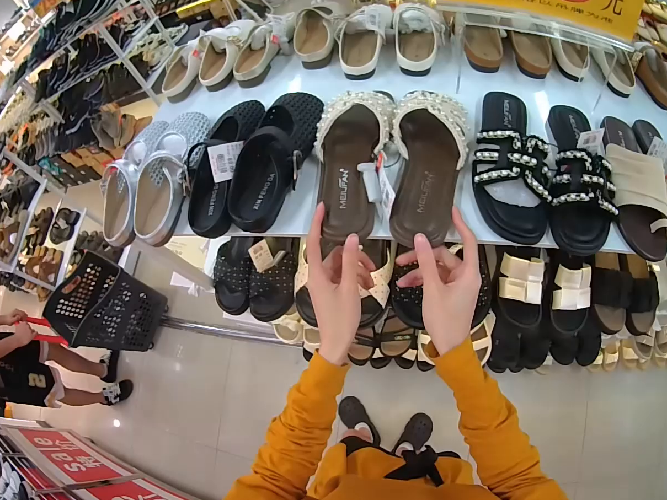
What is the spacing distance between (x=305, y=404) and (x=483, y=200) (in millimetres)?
312

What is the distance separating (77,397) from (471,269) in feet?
6.39

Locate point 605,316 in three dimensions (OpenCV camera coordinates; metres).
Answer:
(0.562, 0.127, 0.525)

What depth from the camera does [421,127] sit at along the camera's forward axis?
0.42m

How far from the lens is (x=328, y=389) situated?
37.9 cm

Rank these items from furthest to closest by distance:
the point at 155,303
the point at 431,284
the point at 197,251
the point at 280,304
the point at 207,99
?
1. the point at 155,303
2. the point at 197,251
3. the point at 280,304
4. the point at 207,99
5. the point at 431,284

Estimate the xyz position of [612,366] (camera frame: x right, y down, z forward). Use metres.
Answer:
(1.265, 0.508, 1.082)

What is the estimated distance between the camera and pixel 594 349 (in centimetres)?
76.2

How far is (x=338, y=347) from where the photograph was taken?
36.7 cm

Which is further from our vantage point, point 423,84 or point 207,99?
point 207,99

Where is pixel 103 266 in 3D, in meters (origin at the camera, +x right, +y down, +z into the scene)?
(-1.264, 0.073, 1.561)

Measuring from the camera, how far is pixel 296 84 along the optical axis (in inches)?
20.79

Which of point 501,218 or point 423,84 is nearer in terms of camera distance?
point 501,218

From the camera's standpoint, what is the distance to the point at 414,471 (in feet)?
1.60

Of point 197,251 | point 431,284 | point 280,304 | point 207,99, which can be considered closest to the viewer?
point 431,284

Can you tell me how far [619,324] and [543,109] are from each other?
47.1 centimetres

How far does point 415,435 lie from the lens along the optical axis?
1.24 meters

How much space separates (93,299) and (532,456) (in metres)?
1.95

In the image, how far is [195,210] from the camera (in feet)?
1.38

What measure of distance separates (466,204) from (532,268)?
288 mm

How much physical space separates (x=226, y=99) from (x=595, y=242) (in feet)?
1.99

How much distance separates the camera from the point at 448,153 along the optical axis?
1.282 feet

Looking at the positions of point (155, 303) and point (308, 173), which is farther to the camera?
point (155, 303)
